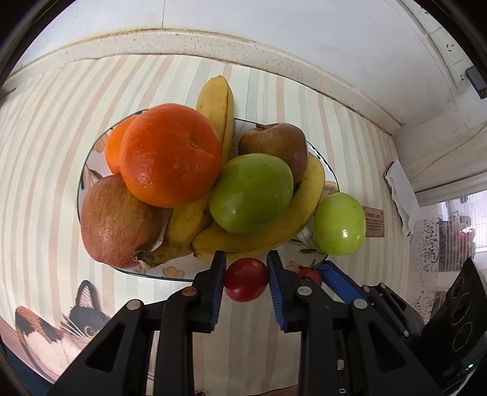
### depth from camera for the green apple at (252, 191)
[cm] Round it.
around 11 cm

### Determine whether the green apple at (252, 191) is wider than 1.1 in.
yes

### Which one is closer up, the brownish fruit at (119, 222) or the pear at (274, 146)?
the brownish fruit

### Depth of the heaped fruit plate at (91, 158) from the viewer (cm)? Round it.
around 13 cm

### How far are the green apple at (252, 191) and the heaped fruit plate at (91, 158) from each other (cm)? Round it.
around 16 cm

